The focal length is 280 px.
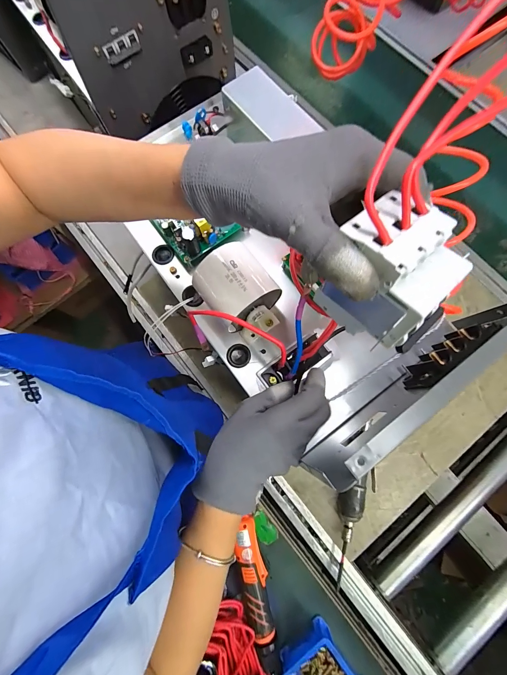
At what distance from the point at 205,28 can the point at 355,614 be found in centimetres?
100.3

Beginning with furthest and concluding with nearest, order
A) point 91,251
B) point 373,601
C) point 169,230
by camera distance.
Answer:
point 91,251 > point 373,601 > point 169,230

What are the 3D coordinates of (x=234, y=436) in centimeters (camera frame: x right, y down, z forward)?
(-1.8, 9.4, 27.1)

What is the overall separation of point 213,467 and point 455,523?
22.03 inches

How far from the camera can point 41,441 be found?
0.174 m

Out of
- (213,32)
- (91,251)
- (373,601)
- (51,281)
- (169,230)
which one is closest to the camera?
(169,230)

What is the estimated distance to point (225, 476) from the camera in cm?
25.8

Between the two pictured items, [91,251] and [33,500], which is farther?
[91,251]

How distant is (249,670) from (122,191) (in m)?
0.709

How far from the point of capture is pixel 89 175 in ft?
0.723

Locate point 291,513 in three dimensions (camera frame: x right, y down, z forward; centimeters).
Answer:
(7.3, 33.6, 54.4)

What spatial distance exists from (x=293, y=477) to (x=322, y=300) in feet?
1.495

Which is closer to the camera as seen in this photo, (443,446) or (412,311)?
(412,311)

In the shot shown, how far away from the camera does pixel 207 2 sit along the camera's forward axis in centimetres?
40.9

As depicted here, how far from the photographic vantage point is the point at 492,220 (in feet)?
2.141

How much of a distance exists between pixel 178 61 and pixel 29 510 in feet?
2.004

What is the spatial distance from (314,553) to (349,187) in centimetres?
61.0

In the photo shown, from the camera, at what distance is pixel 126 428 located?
0.844 feet

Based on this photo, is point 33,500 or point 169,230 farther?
point 169,230

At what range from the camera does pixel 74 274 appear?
1.013 m

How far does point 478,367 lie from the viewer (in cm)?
20.8

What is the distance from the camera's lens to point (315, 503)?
551 millimetres

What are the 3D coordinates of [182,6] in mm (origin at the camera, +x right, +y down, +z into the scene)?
(-99, -462, 398)
